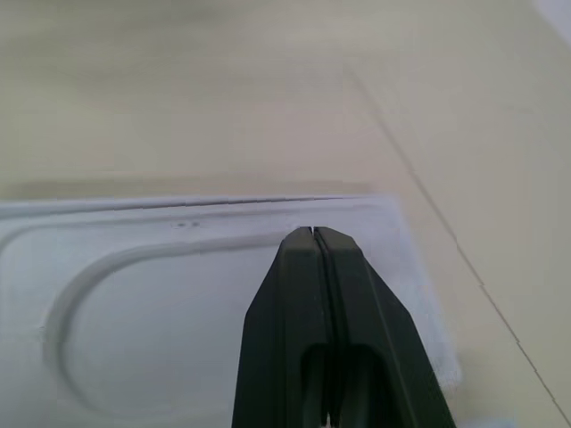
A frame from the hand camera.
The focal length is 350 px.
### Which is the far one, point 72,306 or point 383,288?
point 72,306

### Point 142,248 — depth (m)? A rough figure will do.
0.13 meters

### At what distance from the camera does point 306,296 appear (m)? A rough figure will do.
0.07 meters

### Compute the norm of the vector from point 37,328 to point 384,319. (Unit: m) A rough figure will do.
0.10 meters

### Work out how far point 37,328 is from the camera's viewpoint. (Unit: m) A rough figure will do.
0.11 meters

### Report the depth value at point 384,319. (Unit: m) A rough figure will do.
0.06 meters

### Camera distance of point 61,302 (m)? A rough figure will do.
0.11 meters

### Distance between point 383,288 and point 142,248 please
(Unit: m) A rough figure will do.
0.09 meters

